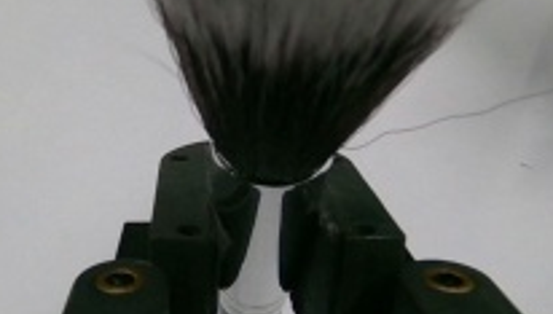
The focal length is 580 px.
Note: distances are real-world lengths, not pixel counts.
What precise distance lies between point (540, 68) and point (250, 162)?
0.297 m

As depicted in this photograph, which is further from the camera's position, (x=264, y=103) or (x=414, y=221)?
(x=414, y=221)

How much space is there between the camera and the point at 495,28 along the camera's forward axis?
0.359m

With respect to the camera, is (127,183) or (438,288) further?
(127,183)

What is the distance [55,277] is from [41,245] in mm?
16

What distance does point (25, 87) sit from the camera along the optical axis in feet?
0.902

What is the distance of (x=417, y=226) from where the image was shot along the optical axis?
0.805ft

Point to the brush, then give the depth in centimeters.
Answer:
(275, 73), 6.8 centimeters

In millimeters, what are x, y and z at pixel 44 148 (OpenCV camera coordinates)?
(-103, -4, 248)

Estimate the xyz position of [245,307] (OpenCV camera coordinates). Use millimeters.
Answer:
(-6, 27, 102)

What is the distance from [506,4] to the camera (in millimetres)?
379

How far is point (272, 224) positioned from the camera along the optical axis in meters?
0.090

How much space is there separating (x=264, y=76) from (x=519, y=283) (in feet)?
0.651

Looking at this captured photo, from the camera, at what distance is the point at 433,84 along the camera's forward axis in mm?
314

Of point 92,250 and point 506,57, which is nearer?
point 92,250

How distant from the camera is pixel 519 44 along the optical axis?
1.147 feet

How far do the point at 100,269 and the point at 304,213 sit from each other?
32mm

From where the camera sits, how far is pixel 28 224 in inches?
8.66
